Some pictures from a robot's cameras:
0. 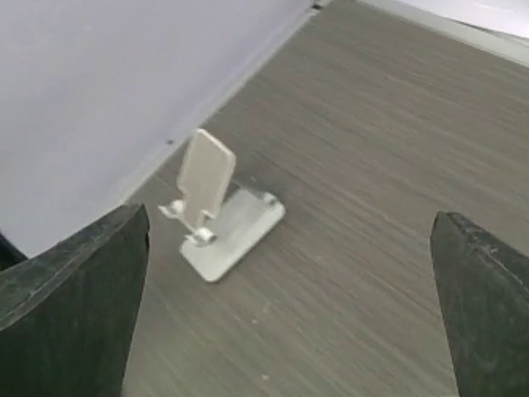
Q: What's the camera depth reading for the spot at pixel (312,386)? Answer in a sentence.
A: That's 54.5 centimeters.
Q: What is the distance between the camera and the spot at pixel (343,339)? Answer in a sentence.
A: The spot at pixel (343,339) sits about 55.6 centimeters away.
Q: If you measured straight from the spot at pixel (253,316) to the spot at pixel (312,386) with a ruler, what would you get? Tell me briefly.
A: Close to 9.2 centimeters.
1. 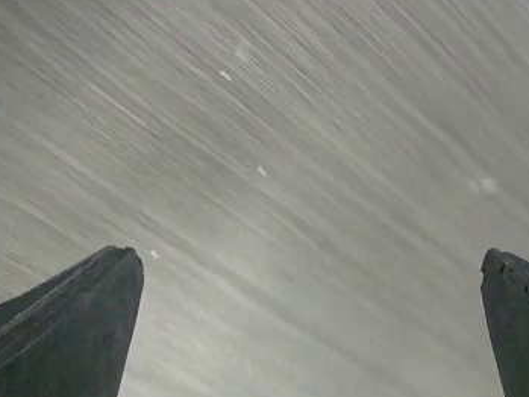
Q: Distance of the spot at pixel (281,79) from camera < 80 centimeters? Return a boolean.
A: True
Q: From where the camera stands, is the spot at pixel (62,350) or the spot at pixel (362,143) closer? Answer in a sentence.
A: The closer one is the spot at pixel (62,350).
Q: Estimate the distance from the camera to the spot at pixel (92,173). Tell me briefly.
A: About 30.2 centimeters from the camera.
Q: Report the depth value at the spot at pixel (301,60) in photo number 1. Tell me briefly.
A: 33.7 centimeters or so.
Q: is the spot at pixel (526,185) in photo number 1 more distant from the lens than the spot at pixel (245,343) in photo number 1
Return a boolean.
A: True
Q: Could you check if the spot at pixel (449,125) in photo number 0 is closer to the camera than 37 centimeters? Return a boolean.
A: False
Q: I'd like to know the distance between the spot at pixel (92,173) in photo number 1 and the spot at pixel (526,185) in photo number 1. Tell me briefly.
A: 28.5 centimeters or so.
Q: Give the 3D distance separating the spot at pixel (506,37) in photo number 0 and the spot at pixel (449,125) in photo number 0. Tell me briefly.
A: Roughly 14.1 centimeters in a straight line.
